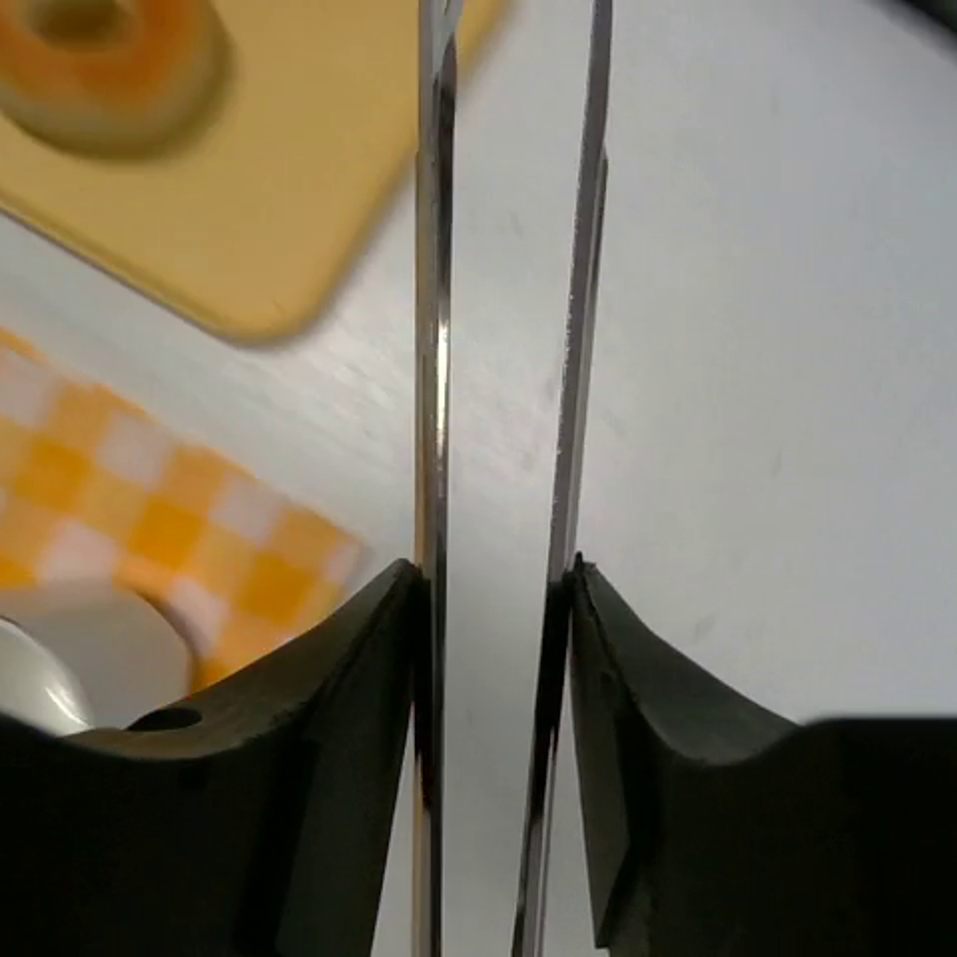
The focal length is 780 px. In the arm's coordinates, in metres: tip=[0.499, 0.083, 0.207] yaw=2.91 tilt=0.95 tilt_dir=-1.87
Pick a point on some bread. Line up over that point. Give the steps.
Bread: at (98, 74)
Where the gripper would land: (471, 553)
Offset right in the image ≈ -0.143 m
Offset up in the image ≈ 0.180 m
Image right, in the arm's axes = (cos(yaw), sin(yaw)) = (cos(2.91), sin(2.91)) = (-0.973, 0.230)
Image up, in the arm's axes = (-sin(yaw), cos(yaw)) = (-0.230, -0.973)
Move = offset right · image right + offset up · image up = -0.143 · (-0.973, 0.230) + 0.180 · (-0.230, -0.973) = (0.098, -0.208) m
Target = tip + move = (0.499, 0.083) + (0.098, -0.208) = (0.597, -0.125) m
Length of the move = √(0.098² + (-0.208)²) = 0.230 m
Lined up already (within 0.02 m)? 0.230 ≥ 0.02, so no
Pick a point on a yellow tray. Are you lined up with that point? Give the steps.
Yellow tray: at (240, 224)
Where the gripper would land: (471, 553)
Offset right in the image ≈ -0.100 m
Offset up in the image ≈ 0.139 m
Image right, in the arm's axes = (cos(yaw), sin(yaw)) = (cos(2.91), sin(2.91)) = (-0.973, 0.230)
Image up, in the arm's axes = (-sin(yaw), cos(yaw)) = (-0.230, -0.973)
Move = offset right · image right + offset up · image up = -0.100 · (-0.973, 0.230) + 0.139 · (-0.230, -0.973) = (0.065, -0.158) m
Target = tip + move = (0.499, 0.083) + (0.065, -0.158) = (0.564, -0.075) m
Length of the move = √(0.065² + (-0.158)²) = 0.171 m
Lined up (within 0.02 m)? 0.171 ≥ 0.02, so no
